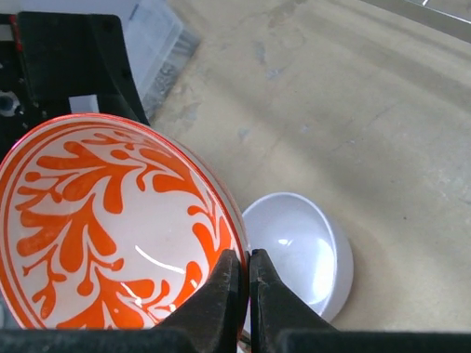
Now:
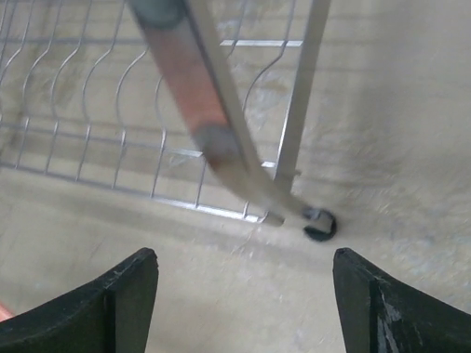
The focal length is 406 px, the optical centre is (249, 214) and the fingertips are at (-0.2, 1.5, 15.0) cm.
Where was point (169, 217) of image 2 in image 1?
out of view
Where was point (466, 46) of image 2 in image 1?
out of view
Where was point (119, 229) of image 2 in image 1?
[423, 97]
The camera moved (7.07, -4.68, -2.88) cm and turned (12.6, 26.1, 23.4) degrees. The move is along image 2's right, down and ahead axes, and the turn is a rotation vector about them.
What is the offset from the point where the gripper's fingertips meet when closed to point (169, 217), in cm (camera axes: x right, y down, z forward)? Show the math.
In image 1: out of view, so can't triangulate
Estimated depth ≈ 33.9 cm
Right of the camera = (x - centre x) * depth / focal length = (169 - 249) * 33.9 / 406 = -6.7 cm
Down from the camera = (y - centre y) * depth / focal length = (217 - 214) * 33.9 / 406 = 0.3 cm
From the fingertips = (right, down, depth) - fingertips = (-6.7, 0.3, 33.9) - (-0.2, 1.5, 15.0) = (-6.5, -1.2, 18.9) cm
Is that point where the fingertips would close? no
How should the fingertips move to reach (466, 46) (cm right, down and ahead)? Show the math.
In image 1: out of view, so can't triangulate
Estimated depth ≈ 26.5 cm
Right of the camera ≈ 14.4 cm
Down from the camera ≈ -11.1 cm
From the fingertips = (right, down, depth) - fingertips = (14.4, -11.1, 26.5) - (-0.2, 1.5, 15.0) = (14.6, -12.6, 11.5) cm
Is that point where the fingertips would close? no
